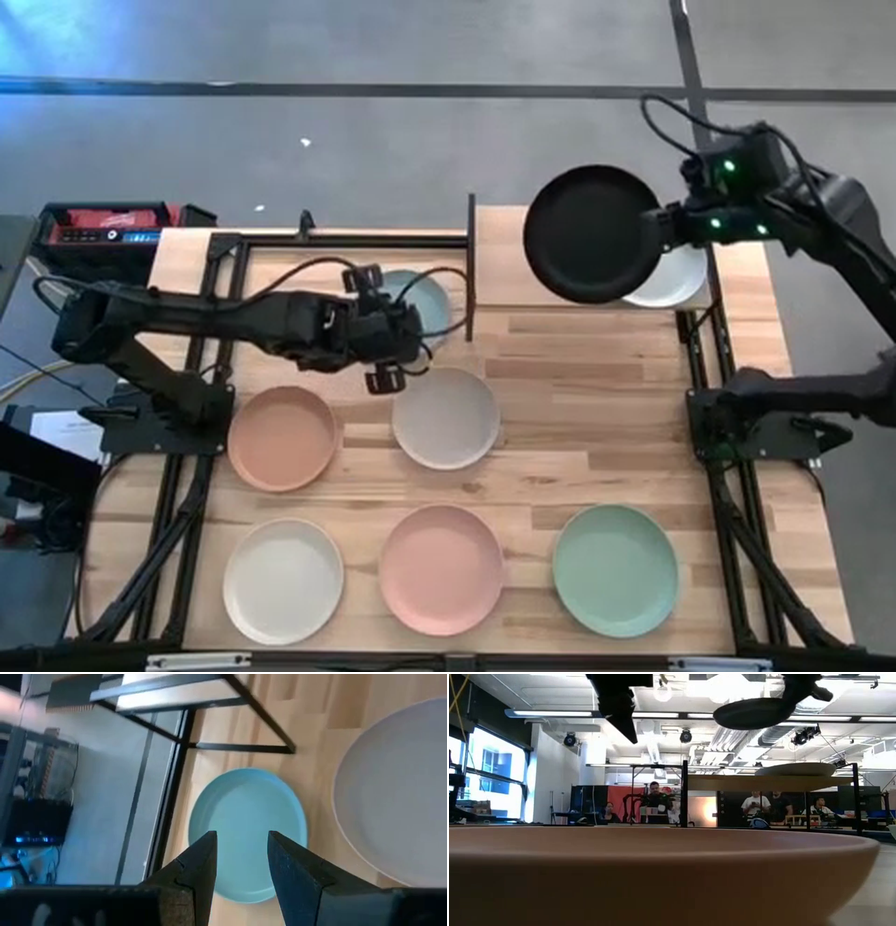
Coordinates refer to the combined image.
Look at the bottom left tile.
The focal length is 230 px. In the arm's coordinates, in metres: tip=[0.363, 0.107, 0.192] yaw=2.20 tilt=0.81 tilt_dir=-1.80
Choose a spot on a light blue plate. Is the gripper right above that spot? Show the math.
Light blue plate: pixel (244, 807)
Going straight down, the gripper lands at: (327, 849)
Error right in the picture ≈ -0.107 m
Error up in the picture ≈ 0.063 m
Picture right, in the arm's axes = (cos(yaw), sin(yaw)) = (cos(2.20), sin(2.20)) = (-0.589, 0.808)
Picture up, in the arm's axes = (-sin(yaw), cos(yaw)) = (-0.808, -0.589)
Move = error right × picture right + error up × picture up = -0.107 × (-0.589, 0.808) + 0.063 × (-0.808, -0.589) = (0.012, -0.124) m
Goal = tip + move = (0.363, 0.107) + (0.012, -0.124) = (0.375, -0.017) m
Distance to move = √(0.012² + (-0.124)²) = 0.125 m
Lined up (within 0.02 m)? 0.125 ≥ 0.02, so no
